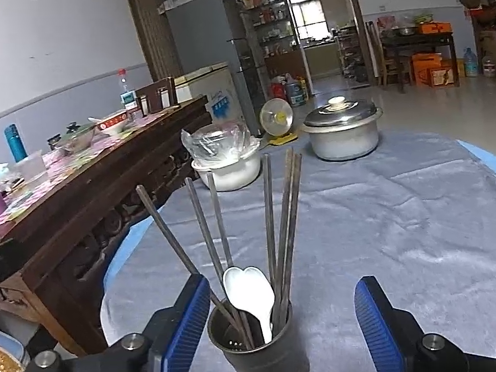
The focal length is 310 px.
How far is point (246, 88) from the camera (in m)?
3.019
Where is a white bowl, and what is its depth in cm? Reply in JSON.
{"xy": [230, 177], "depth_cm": 74.4}
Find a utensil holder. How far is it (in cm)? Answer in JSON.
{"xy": [273, 371], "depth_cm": 25.2}
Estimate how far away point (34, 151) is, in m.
1.284
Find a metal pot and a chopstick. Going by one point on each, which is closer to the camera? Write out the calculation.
Metal pot: at (340, 129), depth ≈ 70.1 cm
Chopstick: at (173, 242), depth ≈ 26.3 cm
Compare the depths: 26.3 < 70.1
Closer to the camera: chopstick
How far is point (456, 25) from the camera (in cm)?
373.2
